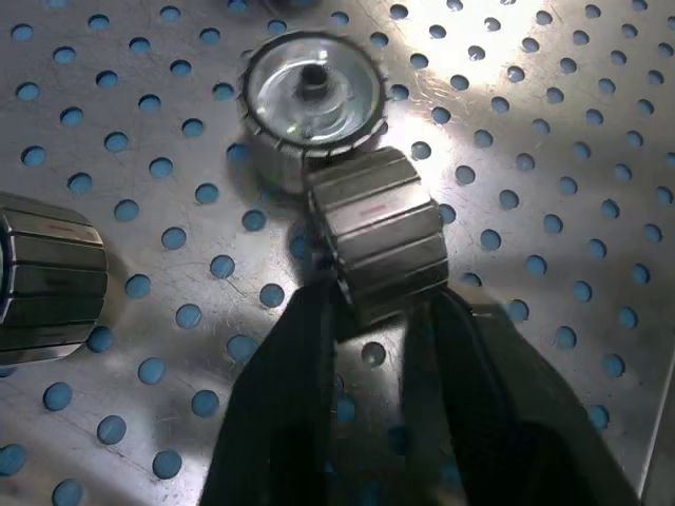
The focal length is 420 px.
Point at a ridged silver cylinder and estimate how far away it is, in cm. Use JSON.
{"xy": [55, 264], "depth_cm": 7.8}
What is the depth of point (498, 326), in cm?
7.6
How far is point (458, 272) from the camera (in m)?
0.108
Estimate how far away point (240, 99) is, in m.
0.092
